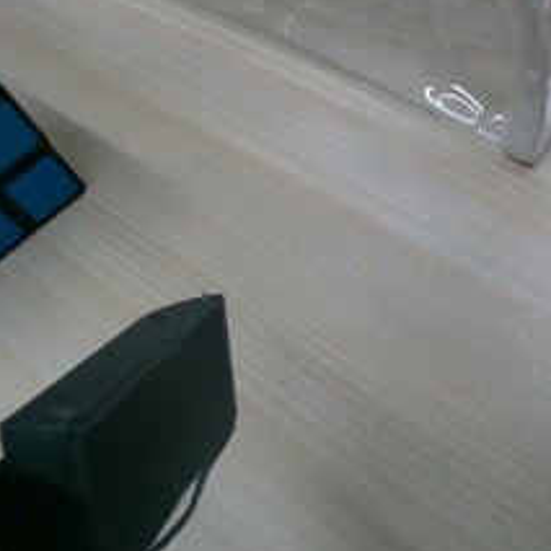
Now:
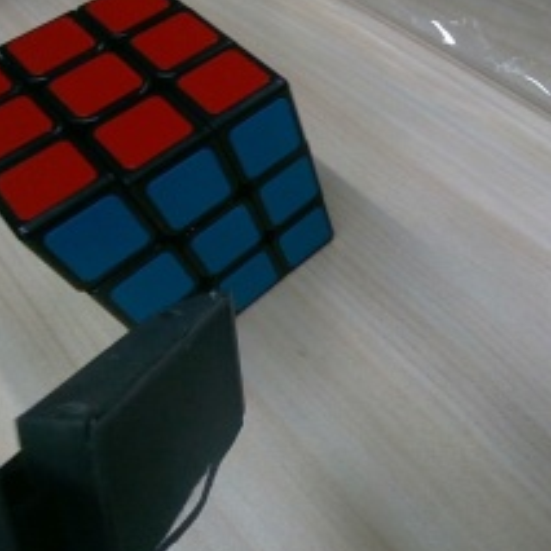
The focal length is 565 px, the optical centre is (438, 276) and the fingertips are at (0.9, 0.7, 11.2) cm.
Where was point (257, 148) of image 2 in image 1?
out of view
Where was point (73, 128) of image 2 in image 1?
out of view
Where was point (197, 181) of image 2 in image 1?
out of view
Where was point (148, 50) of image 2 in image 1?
out of view
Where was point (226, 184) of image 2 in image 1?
out of view
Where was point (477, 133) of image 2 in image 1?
[232, 79]
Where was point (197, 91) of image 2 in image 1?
out of view
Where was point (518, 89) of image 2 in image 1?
[275, 35]
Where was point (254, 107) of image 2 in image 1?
out of view
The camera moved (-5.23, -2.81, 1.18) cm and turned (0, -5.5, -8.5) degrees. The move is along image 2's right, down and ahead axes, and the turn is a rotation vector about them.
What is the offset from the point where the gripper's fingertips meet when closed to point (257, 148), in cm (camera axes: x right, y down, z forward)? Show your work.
Same point in image 1: out of view, so can't triangulate
Depth by eye ≈ 11.7 cm
Right of the camera = (x - centre x) * depth / focal length = (257 - 438) * 11.7 / 565 = -3.7 cm
Down from the camera = (y - centre y) * depth / focal length = (148 - 276) * 11.7 / 565 = -2.7 cm
From the fingertips = (right, down, depth) - fingertips = (-3.7, -2.7, 11.7) - (0.9, 0.7, 11.2) = (-4.6, -3.4, 0.5) cm
If I closed now, would that point be between the fingertips? no
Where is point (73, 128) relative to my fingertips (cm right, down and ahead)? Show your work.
Same point in image 1: out of view, so can't triangulate
Depth by eye ≈ 10.6 cm
Right of the camera = (x - centre x) * depth / focal length = (73 - 438) * 10.6 / 565 = -6.8 cm
Down from the camera = (y - centre y) * depth / focal length = (128 - 276) * 10.6 / 565 = -2.8 cm
From the fingertips = (right, down, depth) - fingertips = (-6.8, -2.8, 10.6) - (0.9, 0.7, 11.2) = (-7.7, -3.5, -0.6) cm
If I closed now, would that point be between the fingertips? no
